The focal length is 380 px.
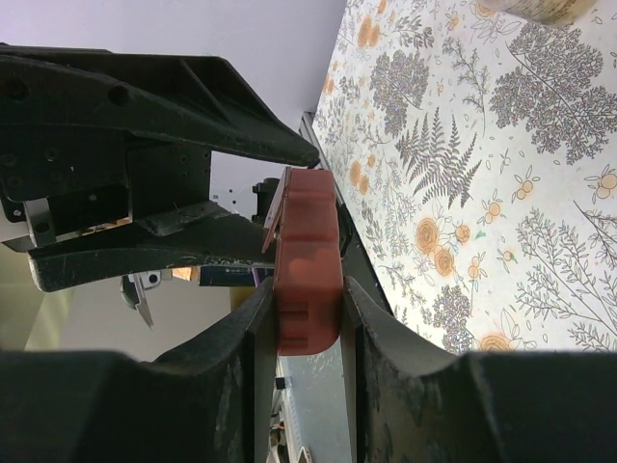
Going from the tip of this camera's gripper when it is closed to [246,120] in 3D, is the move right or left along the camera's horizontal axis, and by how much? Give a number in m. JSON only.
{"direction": "left", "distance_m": 0.028}

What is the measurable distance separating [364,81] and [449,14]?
19.8 cm

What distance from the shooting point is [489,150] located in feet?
1.108

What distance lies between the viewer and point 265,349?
10.0 cm

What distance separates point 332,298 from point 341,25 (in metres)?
0.690

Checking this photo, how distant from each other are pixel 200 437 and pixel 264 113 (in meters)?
0.151

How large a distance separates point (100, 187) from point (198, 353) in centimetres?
15.8

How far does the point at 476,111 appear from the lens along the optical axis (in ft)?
1.162

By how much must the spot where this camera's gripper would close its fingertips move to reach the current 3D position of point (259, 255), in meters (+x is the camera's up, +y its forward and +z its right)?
(0.009, 0.044, -0.025)

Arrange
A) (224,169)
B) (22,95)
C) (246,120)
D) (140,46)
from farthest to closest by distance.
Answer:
(224,169) → (140,46) → (246,120) → (22,95)

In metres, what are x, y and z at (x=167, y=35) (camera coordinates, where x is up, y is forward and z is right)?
(0.377, 0.705, -0.273)

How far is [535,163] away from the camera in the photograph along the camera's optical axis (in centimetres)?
29.2

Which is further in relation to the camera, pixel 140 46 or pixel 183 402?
pixel 140 46

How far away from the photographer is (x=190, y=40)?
0.721m

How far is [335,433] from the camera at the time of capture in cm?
61.9

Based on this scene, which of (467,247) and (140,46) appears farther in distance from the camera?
(140,46)

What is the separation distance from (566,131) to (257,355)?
0.941 ft

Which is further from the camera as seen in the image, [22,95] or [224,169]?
[224,169]

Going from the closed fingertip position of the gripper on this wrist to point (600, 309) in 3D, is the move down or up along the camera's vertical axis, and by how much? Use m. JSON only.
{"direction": "down", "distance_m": 0.028}

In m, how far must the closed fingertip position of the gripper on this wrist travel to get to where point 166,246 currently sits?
0.080

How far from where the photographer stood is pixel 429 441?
0.143ft

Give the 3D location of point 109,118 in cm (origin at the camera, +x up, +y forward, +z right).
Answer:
(4.5, 14.4, -7.8)

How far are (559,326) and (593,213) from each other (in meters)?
0.083

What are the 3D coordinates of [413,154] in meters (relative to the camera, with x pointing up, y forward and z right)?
(0.096, 0.450, 0.120)

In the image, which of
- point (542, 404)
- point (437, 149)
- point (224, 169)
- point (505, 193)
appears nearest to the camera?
point (542, 404)

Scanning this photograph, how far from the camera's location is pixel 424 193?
0.426 meters

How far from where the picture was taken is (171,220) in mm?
206
